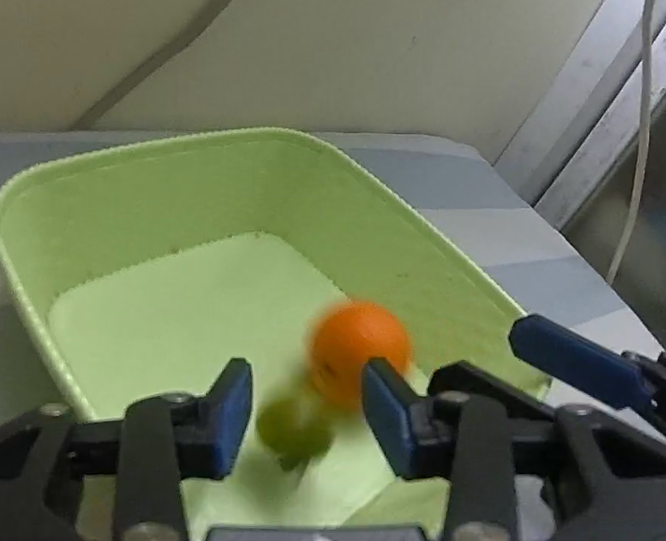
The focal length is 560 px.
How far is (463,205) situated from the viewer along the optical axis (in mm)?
407

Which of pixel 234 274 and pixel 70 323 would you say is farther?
pixel 234 274

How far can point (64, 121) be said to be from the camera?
0.942 feet

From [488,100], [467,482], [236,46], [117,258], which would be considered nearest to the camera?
[467,482]

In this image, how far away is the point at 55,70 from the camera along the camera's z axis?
0.260 meters

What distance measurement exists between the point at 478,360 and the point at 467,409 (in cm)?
14.4

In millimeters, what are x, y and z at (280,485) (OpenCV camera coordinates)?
(-17, 73, 180)

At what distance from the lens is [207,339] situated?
21.9cm

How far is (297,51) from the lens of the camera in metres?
0.337

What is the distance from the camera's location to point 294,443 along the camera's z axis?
0.557 ft

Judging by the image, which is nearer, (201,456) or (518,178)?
(201,456)

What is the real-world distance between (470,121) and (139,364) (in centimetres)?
39.5

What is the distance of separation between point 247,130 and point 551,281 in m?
0.244

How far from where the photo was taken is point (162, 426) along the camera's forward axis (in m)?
0.092

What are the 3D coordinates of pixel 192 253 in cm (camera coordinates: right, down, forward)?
(-6.4, -0.7, 25.1)

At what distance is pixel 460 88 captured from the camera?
0.450 metres

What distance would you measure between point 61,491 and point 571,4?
1.719 ft
